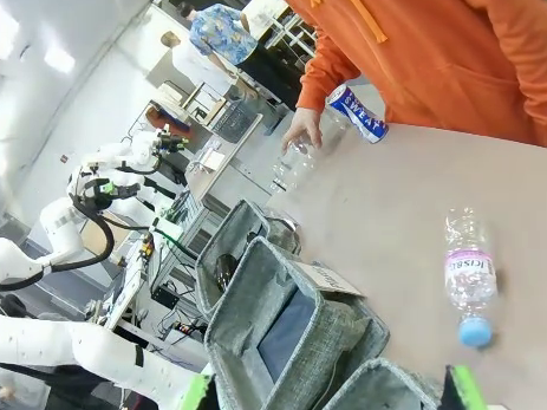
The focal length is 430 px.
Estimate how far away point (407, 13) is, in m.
0.572
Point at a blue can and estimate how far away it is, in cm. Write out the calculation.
Location: (344, 102)
Opposite edges: (333, 91), (382, 138)
Apparent size = √((382 - 333)² + (138 - 91)²) = 68 px
True size ≈ 13.5 cm
Depth = focal length · true size / apparent size = 430 · 13.5 / 68 = 85.4 cm
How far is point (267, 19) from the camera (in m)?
4.483
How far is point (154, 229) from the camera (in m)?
2.489
